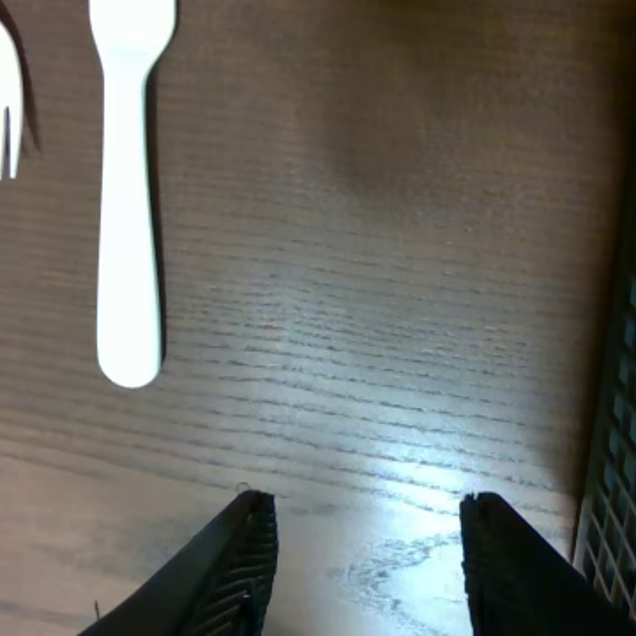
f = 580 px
<question>Suppose a grasp at the current spot misses the long handle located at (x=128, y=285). Seen from the camera, which side of the empty grasp is the long handle on, right or left?</question>
<answer>left</answer>
<question>Viewing the camera frame through a mirror by mistake, on which side of the gripper would the long handle seem to be, left or right?</question>
<answer>right</answer>
